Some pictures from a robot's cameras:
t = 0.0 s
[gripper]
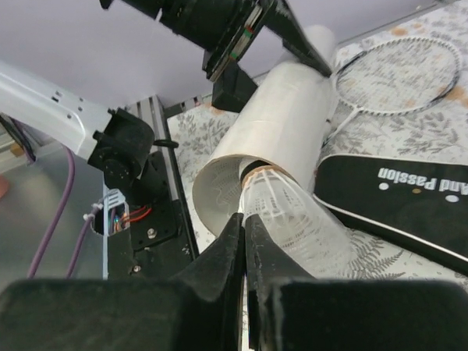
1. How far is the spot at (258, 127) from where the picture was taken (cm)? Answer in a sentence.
The spot at (258, 127) is at a depth of 19.8 centimetres.
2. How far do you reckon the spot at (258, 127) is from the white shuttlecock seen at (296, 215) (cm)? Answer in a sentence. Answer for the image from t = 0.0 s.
The straight-line distance between the spot at (258, 127) and the white shuttlecock seen at (296, 215) is 5.9 centimetres.
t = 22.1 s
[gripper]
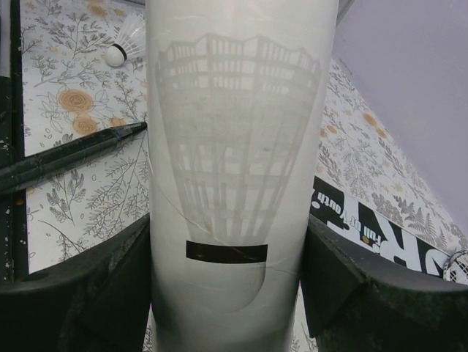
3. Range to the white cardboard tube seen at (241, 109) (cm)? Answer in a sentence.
In this image, the depth of the white cardboard tube seen at (241, 109) is roughly 8.5 centimetres.
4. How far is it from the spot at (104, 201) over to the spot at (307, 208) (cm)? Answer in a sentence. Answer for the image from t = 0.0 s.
The spot at (307, 208) lies at a distance from the spot at (104, 201) of about 48.9 centimetres.
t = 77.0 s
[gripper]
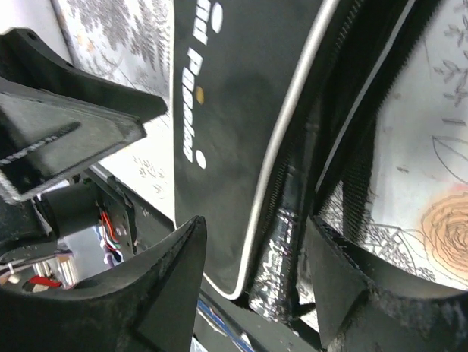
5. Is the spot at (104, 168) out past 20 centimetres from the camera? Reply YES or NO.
YES
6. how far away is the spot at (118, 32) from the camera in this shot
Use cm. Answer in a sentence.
The spot at (118, 32) lies at roughly 29.9 centimetres from the camera.
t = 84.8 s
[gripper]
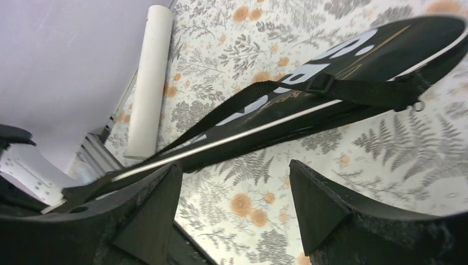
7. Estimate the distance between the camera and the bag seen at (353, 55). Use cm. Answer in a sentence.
The bag seen at (353, 55) sits 28.5 centimetres from the camera.
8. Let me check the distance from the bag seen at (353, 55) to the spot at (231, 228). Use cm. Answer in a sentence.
A straight line from the bag seen at (353, 55) to the spot at (231, 228) would be 33.6 centimetres long.
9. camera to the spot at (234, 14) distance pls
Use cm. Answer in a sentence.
The spot at (234, 14) is at a depth of 54.2 centimetres.
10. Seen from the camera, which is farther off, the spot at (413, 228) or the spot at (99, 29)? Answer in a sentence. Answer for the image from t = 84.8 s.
When the spot at (413, 228) and the spot at (99, 29) are compared by camera distance, the farther is the spot at (99, 29).
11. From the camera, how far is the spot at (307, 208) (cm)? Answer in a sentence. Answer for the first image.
The depth of the spot at (307, 208) is 17.3 centimetres.
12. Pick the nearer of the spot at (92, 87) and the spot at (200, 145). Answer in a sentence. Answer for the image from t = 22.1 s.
Between the spot at (200, 145) and the spot at (92, 87), the nearer to the camera turns out to be the spot at (200, 145).
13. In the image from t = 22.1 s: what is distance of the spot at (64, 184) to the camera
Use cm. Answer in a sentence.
The estimated depth of the spot at (64, 184) from the camera is 31.0 centimetres.
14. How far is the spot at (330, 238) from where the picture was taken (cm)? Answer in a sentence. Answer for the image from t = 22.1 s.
The z-distance from the camera to the spot at (330, 238) is 10.6 centimetres.
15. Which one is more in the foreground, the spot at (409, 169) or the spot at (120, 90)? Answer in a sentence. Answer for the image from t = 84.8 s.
From the camera's viewpoint, the closer of the spot at (409, 169) and the spot at (120, 90) is the spot at (409, 169).
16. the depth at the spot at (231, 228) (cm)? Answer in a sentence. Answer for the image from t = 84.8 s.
The estimated depth of the spot at (231, 228) from the camera is 43.0 centimetres.
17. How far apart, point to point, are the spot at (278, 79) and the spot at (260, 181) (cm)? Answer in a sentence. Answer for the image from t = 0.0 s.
A straight line from the spot at (278, 79) to the spot at (260, 181) would be 13.6 centimetres long.
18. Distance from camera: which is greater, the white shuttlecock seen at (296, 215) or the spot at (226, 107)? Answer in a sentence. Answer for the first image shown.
Measured from the camera, the farther of the white shuttlecock seen at (296, 215) and the spot at (226, 107) is the spot at (226, 107).
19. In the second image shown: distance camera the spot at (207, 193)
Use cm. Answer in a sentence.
Measured from the camera, the spot at (207, 193) is 9.1 centimetres away.
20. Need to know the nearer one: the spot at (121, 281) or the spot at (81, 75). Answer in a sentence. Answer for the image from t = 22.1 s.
Depth-wise, of the spot at (121, 281) and the spot at (81, 75), the nearer is the spot at (121, 281).
